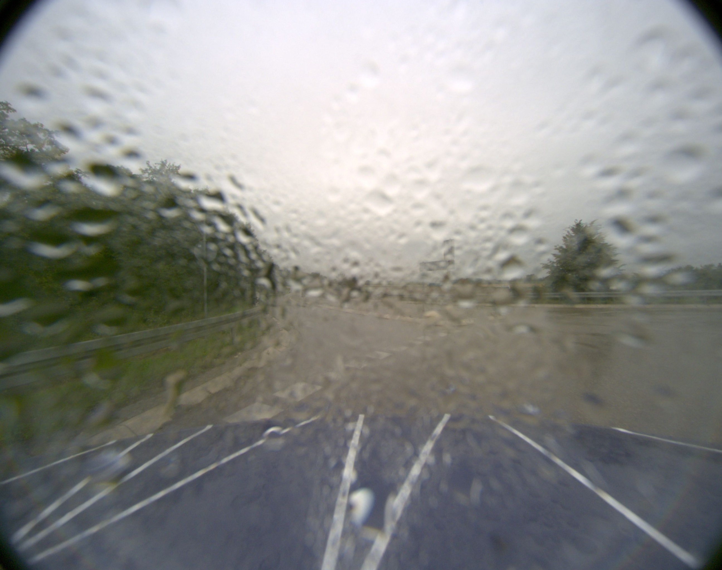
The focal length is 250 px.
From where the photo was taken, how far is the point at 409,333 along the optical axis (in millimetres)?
8959

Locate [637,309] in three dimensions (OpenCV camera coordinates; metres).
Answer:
(15.47, 1.22, 14.25)

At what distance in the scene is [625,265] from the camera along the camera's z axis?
18.4 metres

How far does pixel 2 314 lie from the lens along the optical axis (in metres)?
4.69

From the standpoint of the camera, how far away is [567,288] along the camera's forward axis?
19.7 m

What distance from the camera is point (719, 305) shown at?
46.0ft

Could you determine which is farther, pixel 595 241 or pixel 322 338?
pixel 595 241

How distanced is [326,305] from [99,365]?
17916 mm

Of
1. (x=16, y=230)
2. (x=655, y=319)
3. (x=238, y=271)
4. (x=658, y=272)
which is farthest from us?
(x=238, y=271)

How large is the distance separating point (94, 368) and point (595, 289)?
25.9m

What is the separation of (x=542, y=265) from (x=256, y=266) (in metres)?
44.6

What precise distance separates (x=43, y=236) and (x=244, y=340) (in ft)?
22.8

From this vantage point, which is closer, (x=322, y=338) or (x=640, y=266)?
(x=322, y=338)

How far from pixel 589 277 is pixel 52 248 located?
28.2m

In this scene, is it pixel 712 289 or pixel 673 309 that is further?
pixel 712 289

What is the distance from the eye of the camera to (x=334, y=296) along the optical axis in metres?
44.6

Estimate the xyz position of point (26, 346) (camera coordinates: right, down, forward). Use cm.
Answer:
(-686, 119, 518)

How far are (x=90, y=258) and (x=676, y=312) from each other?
92.9 feet

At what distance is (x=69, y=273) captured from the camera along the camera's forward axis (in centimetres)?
830

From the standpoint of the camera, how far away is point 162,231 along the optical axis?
18.0 metres

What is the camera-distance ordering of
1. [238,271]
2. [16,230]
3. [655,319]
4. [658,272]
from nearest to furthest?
[16,230]
[655,319]
[658,272]
[238,271]

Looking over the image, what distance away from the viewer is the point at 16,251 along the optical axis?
9.17 meters

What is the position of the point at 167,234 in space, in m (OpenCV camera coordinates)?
(-13.84, -3.78, 18.00)
